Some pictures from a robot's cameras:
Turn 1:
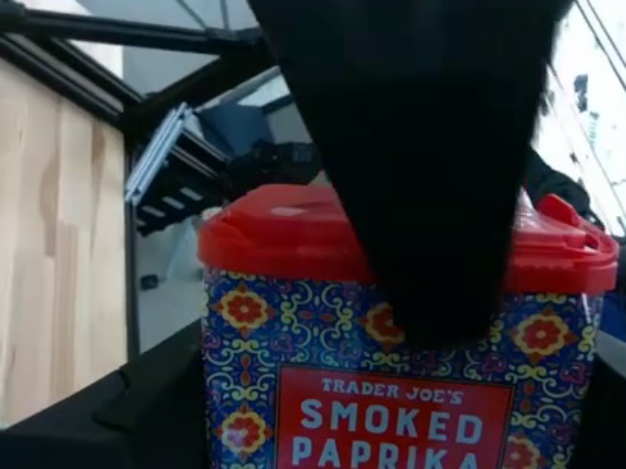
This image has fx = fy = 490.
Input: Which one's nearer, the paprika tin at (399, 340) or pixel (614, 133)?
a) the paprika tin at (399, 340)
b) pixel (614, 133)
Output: a
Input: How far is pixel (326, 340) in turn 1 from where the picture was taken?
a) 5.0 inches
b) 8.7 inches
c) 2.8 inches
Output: c
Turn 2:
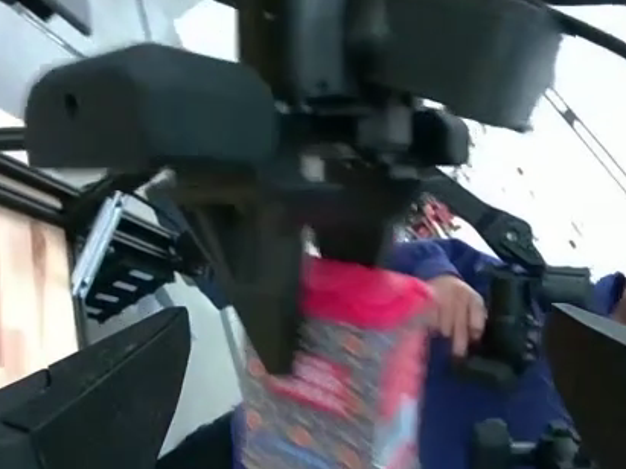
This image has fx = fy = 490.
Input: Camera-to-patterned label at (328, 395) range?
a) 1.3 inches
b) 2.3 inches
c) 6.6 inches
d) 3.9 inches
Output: c
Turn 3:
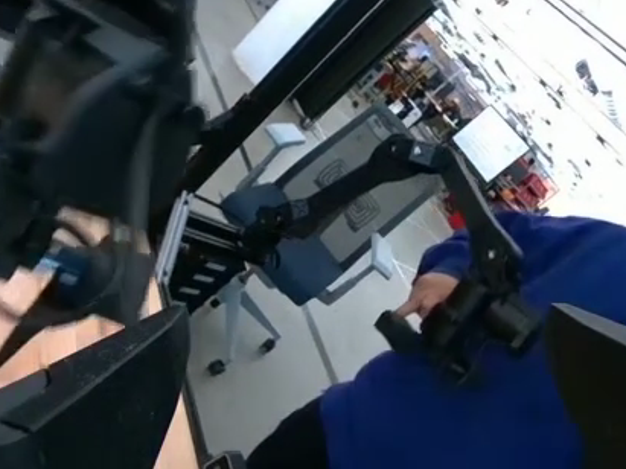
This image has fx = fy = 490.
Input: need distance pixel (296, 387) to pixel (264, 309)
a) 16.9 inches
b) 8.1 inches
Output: a
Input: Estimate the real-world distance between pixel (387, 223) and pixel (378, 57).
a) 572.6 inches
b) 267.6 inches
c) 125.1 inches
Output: c
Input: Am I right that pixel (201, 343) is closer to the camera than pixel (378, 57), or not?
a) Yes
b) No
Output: a
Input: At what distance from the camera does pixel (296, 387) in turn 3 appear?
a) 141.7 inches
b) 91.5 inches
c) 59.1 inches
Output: b
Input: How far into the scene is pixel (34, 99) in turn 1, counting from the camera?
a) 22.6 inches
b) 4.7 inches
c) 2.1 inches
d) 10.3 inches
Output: a
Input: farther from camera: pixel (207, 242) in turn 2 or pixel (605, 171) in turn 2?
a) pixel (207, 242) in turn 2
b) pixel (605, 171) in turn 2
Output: b
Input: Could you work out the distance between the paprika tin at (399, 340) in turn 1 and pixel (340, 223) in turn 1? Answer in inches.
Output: 0.7 inches
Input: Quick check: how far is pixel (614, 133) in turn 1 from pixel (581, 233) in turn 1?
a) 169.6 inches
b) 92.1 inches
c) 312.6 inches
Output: a
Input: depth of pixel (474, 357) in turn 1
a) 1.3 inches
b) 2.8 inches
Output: b
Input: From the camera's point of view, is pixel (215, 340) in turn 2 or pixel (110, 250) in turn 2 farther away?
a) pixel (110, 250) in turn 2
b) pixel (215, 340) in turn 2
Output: b
